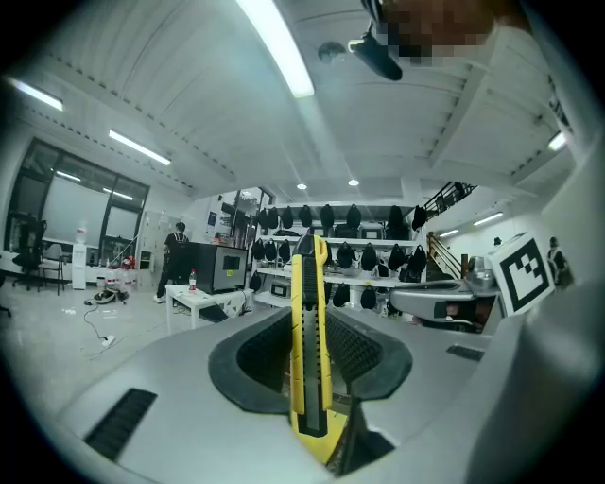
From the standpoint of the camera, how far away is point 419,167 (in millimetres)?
1737

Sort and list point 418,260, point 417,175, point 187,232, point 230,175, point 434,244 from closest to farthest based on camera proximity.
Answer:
point 418,260, point 417,175, point 230,175, point 187,232, point 434,244

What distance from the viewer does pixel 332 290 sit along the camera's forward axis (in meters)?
1.44

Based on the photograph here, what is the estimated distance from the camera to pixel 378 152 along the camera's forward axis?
71.65 inches

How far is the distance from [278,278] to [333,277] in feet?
2.56

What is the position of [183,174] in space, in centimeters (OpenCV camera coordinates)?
(-289.4, -157.1, 262.6)

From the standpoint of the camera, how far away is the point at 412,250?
127.1 cm

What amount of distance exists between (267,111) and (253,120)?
0.806 feet

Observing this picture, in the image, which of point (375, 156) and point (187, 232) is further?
point (187, 232)

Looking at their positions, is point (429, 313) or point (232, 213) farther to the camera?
point (232, 213)

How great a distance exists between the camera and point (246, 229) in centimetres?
603.3

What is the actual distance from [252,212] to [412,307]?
7.10m

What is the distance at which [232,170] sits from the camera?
8.601ft

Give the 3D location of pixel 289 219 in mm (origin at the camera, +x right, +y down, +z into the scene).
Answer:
(-179, -239, 1673)

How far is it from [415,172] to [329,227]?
1.75 m

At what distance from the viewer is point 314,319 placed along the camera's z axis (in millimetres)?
99

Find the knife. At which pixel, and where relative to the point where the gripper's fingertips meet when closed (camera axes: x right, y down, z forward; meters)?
(307,311), offset (-0.006, 0.001, -0.010)

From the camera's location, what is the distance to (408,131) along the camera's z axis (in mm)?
1309
